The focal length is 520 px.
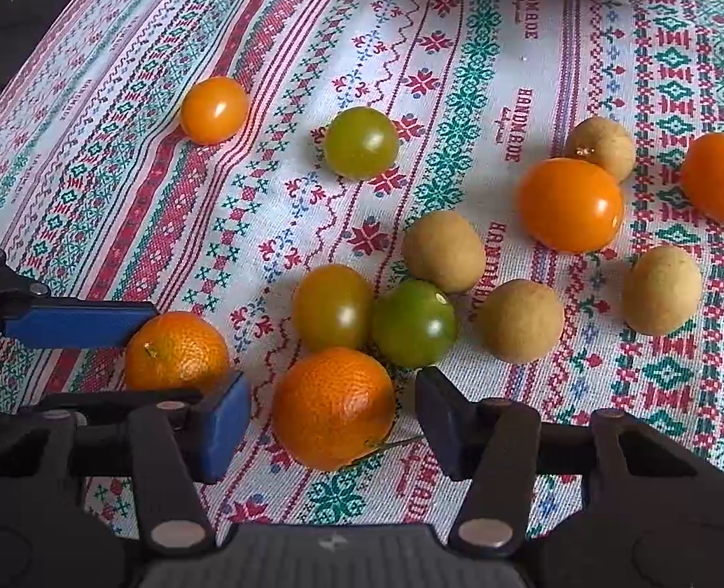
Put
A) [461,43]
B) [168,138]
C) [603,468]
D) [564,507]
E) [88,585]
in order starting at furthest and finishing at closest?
[168,138], [461,43], [564,507], [603,468], [88,585]

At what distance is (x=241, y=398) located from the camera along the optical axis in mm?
128

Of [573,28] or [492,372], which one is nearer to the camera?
[492,372]

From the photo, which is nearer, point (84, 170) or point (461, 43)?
point (461, 43)

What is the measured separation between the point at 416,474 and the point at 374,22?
0.692ft

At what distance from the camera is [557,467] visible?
0.300 ft

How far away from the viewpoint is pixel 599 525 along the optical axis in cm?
5.5

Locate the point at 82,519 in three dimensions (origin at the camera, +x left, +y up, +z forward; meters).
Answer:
(0.034, -0.029, 0.054)

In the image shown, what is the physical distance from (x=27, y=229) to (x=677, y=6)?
1.248 feet

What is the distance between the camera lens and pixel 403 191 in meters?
0.20

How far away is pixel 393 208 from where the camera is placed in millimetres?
196

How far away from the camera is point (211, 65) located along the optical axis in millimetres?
275

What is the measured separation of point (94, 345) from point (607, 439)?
6.31 inches

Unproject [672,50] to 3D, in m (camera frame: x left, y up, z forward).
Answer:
(-0.137, 0.102, 0.178)

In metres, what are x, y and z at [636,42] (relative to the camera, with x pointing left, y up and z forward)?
(-0.122, 0.107, 0.185)

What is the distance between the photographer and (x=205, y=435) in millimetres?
102

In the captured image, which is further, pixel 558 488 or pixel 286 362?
pixel 286 362

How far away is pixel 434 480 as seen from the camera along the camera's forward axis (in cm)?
15.0

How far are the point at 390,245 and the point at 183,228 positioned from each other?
3.79 inches

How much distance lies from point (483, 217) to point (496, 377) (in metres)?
0.06

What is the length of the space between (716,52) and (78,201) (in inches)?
13.11

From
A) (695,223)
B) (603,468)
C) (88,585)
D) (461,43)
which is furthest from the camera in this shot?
(461,43)

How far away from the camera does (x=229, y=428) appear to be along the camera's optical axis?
11.5 cm
